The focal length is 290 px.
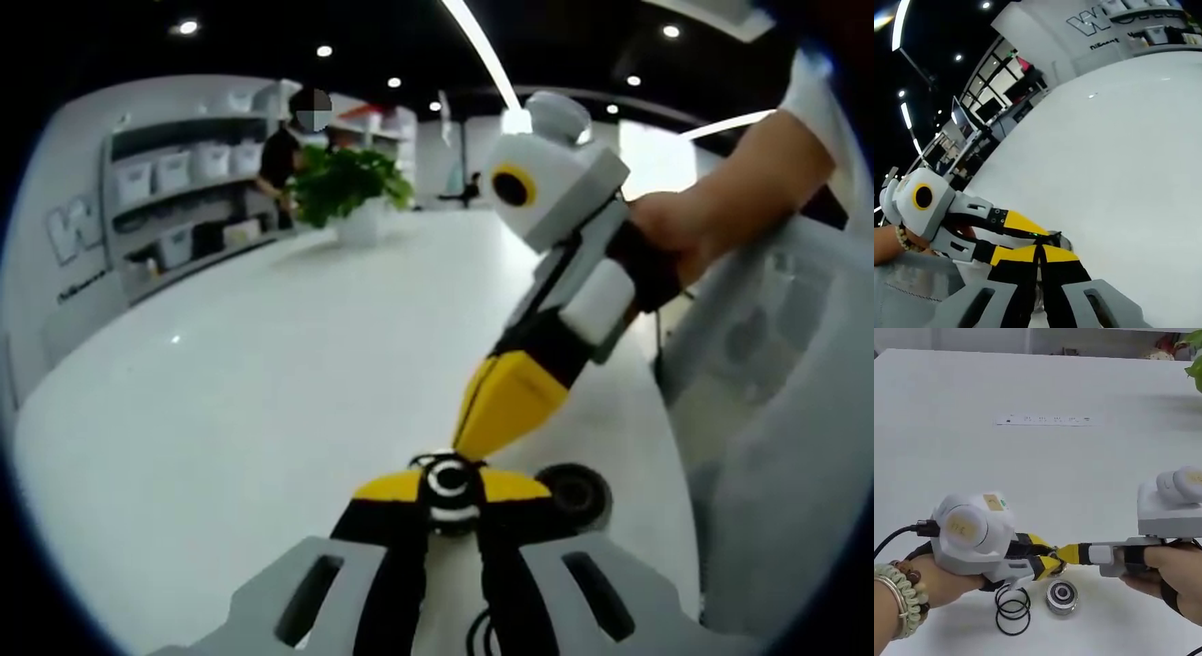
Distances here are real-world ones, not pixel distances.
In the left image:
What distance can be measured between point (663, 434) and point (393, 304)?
1.042 ft

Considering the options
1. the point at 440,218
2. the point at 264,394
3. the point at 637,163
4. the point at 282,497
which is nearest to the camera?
the point at 282,497

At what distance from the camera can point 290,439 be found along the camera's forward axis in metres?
0.163

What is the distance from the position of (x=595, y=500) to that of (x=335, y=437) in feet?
0.499

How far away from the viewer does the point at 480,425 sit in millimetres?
106

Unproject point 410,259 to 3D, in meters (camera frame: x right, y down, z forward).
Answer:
(-0.067, -0.144, 0.549)

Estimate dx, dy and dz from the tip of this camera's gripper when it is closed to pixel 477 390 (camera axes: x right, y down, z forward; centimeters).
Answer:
(1.1, -3.3, 1.4)

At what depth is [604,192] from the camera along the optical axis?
11.3cm

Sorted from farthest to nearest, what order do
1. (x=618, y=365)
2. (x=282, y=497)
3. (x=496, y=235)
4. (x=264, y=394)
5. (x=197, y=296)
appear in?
(x=496, y=235) > (x=197, y=296) > (x=618, y=365) > (x=264, y=394) > (x=282, y=497)

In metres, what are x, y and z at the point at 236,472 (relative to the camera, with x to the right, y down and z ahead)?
(-0.130, 0.087, 0.131)

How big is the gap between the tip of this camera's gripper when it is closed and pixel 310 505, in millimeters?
81

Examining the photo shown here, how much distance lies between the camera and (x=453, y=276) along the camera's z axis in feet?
1.460

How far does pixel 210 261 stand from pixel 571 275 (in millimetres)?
2263

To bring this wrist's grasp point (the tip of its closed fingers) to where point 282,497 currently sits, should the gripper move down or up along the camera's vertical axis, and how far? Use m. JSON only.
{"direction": "down", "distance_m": 0.031}

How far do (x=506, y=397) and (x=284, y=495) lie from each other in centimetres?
13.2

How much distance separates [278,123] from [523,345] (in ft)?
8.946

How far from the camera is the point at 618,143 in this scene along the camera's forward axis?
3.236 metres

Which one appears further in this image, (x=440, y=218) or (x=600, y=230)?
(x=440, y=218)

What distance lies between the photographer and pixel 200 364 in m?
0.240

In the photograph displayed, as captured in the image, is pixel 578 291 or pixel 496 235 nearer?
pixel 578 291

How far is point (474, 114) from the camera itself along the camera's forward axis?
3.803 m

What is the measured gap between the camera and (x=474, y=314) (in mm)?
317

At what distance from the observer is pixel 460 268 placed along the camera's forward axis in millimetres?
485

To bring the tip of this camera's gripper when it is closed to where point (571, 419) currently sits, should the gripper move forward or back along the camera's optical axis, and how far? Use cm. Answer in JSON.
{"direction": "forward", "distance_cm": 5.8}

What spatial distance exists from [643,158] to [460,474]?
5.205 metres

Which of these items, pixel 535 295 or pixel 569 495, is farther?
pixel 535 295

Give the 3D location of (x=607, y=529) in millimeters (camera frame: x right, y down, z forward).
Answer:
(80, 96, 101)
